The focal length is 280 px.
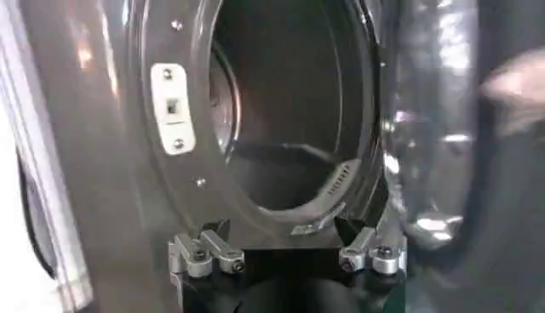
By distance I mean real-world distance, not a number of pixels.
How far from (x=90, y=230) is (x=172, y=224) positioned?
0.221ft

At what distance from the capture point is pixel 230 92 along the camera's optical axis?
40.95 inches

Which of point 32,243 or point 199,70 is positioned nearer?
point 199,70

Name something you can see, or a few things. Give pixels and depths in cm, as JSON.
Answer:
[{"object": "dark drum", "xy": [289, 110], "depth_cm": 88.3}]

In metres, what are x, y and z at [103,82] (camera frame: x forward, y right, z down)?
(0.219, -0.131, -0.058)

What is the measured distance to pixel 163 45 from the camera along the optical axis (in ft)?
0.840

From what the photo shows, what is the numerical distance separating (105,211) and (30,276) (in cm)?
80.6

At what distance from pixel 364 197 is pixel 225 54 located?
70.6 centimetres

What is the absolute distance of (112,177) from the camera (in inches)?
9.20

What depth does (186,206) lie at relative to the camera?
283mm

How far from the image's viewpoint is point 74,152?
8.70 inches

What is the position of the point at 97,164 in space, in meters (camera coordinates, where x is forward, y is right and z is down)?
(0.227, -0.141, 0.007)

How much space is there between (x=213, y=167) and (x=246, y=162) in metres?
0.706

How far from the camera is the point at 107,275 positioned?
0.241 metres

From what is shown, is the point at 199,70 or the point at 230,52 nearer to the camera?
the point at 199,70

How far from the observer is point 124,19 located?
221mm

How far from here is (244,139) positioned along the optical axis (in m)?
1.046

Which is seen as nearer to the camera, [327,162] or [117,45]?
[117,45]
